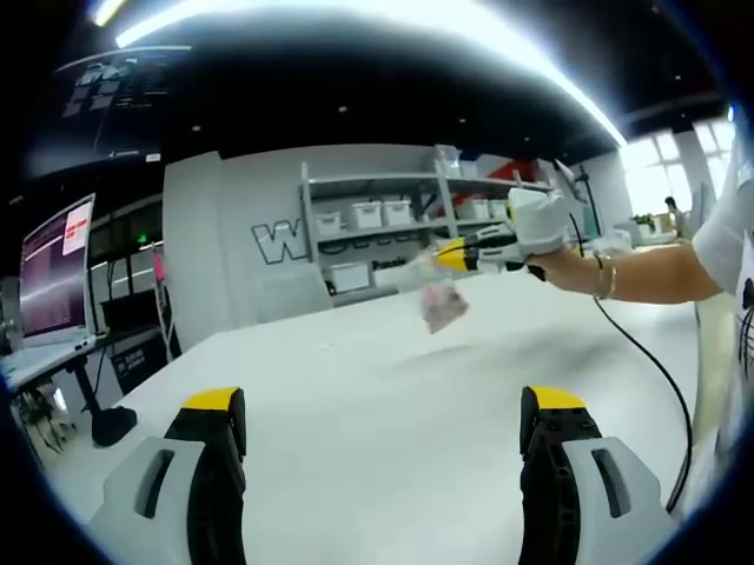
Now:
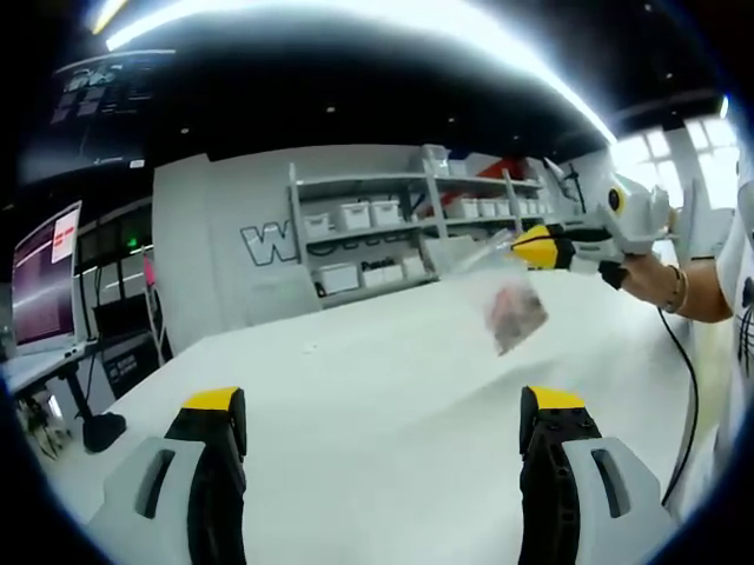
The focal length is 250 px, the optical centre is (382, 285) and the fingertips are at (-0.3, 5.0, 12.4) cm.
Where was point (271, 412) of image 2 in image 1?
[273, 410]
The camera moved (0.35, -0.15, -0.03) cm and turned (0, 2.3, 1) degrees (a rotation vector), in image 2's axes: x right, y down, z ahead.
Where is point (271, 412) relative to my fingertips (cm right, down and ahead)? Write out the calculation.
In image 1: (273, 410)
Lens distortion: too large to triangulate
Estimated depth ≈ 26.3 cm
Right of the camera ≈ -14.0 cm
Down from the camera ≈ 16.1 cm
From the fingertips = (right, down, depth) - fingertips = (-14.0, 16.1, 26.3) - (-0.3, 5.0, 12.4) = (-13.7, 11.1, 13.9) cm
Would the fingertips close on that exact spot? no
